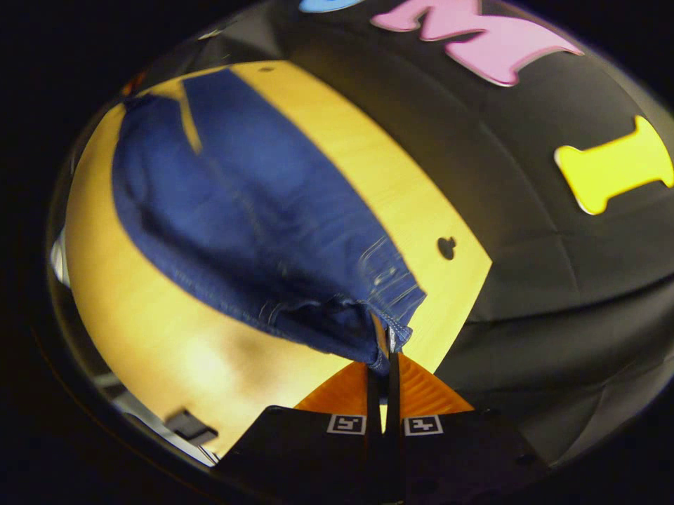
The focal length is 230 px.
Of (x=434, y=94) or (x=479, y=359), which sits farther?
(x=479, y=359)

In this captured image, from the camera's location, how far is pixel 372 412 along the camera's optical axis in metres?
0.070

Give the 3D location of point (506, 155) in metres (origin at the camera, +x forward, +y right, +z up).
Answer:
(0.293, 0.304, 0.215)

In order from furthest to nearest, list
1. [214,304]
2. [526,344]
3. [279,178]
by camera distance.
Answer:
[526,344]
[279,178]
[214,304]

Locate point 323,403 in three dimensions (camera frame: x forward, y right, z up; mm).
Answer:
(79, -10, -76)

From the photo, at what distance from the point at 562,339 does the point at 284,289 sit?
700 millimetres

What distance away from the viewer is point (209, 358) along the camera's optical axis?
215 millimetres

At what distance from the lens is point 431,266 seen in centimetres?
41.9

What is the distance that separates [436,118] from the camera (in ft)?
1.129

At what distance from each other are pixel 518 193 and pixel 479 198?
0.096 metres

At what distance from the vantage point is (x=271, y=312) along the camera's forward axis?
0.833 ft

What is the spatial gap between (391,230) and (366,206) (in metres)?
0.072

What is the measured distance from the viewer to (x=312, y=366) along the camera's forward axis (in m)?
0.263

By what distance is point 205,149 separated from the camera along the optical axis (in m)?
0.277

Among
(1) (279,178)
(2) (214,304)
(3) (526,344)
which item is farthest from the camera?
(3) (526,344)

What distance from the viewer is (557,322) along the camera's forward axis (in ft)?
1.225

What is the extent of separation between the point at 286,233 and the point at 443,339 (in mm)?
359

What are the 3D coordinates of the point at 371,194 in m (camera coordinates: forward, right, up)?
(0.421, 0.065, 0.128)

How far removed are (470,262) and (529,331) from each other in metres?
0.339

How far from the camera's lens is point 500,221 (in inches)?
15.77

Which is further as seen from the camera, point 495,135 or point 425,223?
point 425,223

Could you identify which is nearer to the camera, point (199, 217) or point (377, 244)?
point (199, 217)

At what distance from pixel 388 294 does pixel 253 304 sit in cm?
20.8
